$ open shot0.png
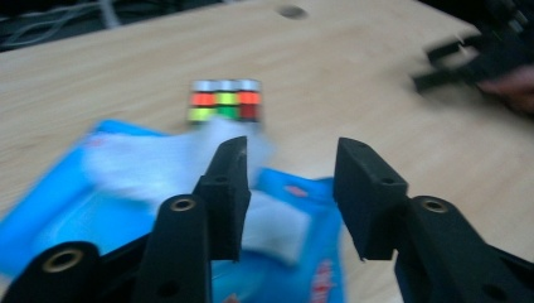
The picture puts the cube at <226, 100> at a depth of 233 millimeters.
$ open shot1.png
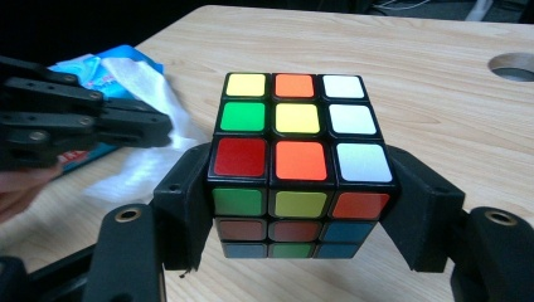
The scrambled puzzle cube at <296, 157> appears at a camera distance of 78 millimeters.
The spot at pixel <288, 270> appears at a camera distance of 178 millimeters.
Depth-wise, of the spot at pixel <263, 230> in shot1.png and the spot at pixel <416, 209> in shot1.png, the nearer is the spot at pixel <416, 209> in shot1.png.
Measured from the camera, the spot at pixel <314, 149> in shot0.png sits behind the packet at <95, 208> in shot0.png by 55 millimeters.
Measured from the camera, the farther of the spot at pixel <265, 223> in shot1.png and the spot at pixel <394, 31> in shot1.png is the spot at pixel <394, 31> in shot1.png.
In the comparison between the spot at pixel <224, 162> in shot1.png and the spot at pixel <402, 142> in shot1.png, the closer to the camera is the spot at pixel <224, 162> in shot1.png.
